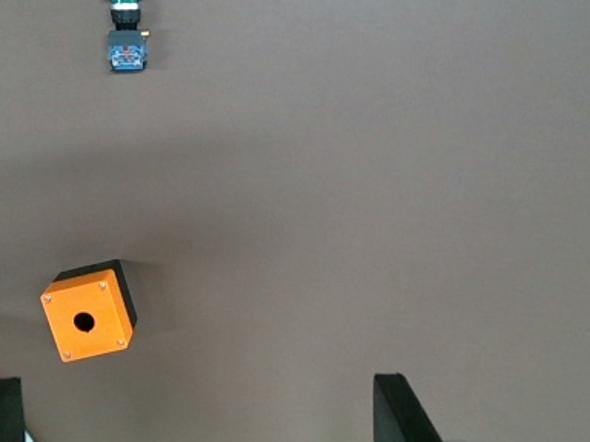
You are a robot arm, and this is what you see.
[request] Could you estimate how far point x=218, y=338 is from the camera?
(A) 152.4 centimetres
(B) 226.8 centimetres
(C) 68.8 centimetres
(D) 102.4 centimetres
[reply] C
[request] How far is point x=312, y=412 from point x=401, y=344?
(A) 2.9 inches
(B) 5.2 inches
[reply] B
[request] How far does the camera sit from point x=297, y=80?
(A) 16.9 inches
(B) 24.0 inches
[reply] B
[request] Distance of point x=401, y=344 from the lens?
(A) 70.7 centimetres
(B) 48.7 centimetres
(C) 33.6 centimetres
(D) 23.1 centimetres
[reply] A
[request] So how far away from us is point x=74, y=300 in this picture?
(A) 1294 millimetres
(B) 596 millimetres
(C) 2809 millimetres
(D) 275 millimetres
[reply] B
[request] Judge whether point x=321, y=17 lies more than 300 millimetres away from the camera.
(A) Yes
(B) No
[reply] A
